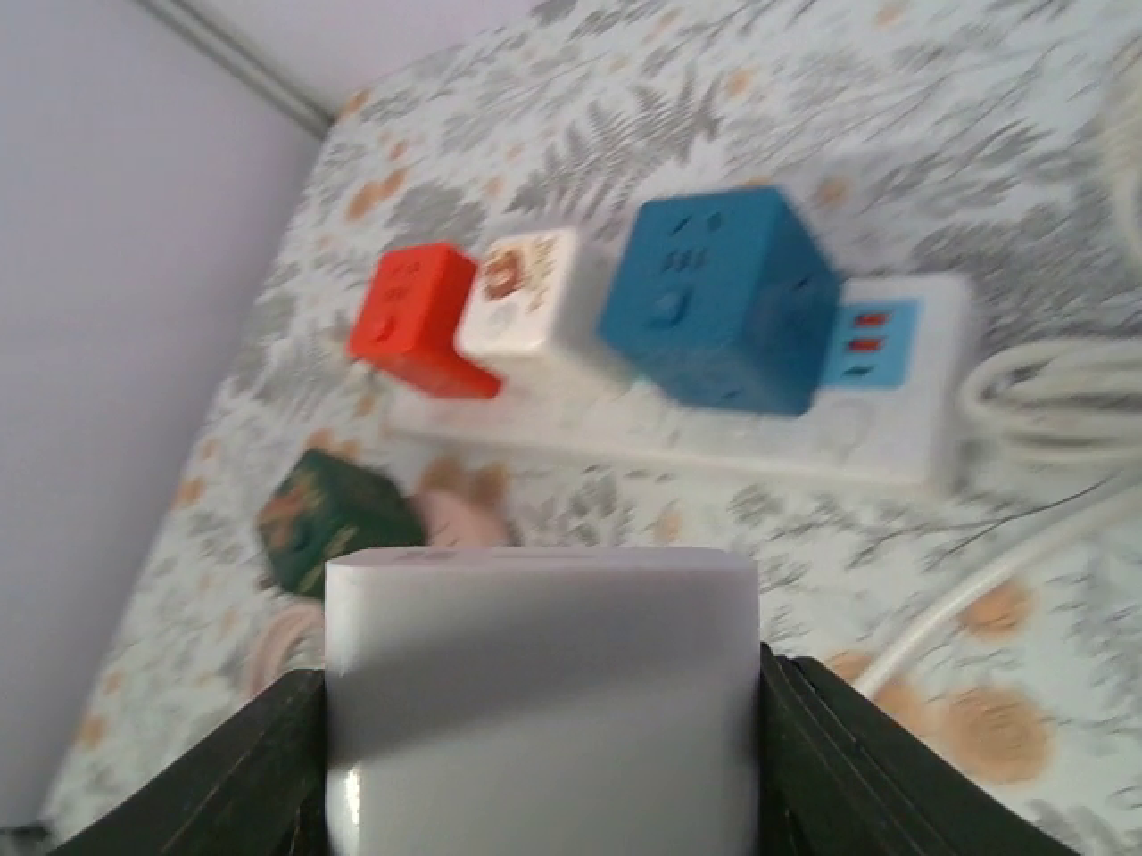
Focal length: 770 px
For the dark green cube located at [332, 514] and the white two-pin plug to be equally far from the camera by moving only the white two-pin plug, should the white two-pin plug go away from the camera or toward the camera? away from the camera
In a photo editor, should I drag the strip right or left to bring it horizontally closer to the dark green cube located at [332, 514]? left
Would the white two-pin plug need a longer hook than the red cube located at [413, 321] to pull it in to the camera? no
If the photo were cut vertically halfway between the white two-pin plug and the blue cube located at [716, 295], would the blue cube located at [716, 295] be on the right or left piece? right
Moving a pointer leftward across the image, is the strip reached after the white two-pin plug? no
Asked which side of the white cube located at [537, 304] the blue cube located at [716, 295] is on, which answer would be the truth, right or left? right
